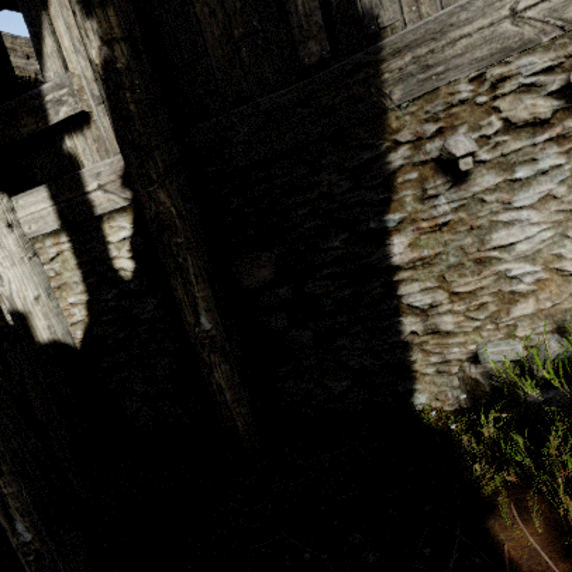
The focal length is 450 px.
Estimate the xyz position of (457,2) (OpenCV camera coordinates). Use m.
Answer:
(1.10, -1.76, 3.10)

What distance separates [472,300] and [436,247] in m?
0.50

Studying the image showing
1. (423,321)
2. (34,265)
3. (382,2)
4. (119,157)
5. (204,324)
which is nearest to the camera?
(382,2)

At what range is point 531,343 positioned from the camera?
3.33m

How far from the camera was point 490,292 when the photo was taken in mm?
3385

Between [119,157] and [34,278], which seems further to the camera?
[34,278]

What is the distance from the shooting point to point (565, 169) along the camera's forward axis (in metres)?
3.06

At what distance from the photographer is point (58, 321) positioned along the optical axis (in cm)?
494

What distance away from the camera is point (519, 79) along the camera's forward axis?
307 centimetres

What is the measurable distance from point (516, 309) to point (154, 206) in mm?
2985

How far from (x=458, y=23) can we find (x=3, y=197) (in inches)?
170

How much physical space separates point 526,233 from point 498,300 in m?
0.52

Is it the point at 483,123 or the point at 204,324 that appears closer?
the point at 483,123

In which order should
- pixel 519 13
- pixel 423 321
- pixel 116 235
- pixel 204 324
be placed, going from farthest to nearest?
pixel 116 235 → pixel 204 324 → pixel 423 321 → pixel 519 13

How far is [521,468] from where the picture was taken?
2.71m

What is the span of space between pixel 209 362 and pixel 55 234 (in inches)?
85.5

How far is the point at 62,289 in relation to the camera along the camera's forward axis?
4.93 meters

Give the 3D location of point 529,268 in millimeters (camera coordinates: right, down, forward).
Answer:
(1773, -105, 3256)

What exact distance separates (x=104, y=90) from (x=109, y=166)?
68 cm

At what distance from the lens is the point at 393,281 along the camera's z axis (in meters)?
3.64

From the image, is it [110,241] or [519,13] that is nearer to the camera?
[519,13]

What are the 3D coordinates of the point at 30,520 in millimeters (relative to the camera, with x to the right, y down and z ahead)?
(-1382, 1281, 2341)

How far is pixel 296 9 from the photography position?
342 centimetres
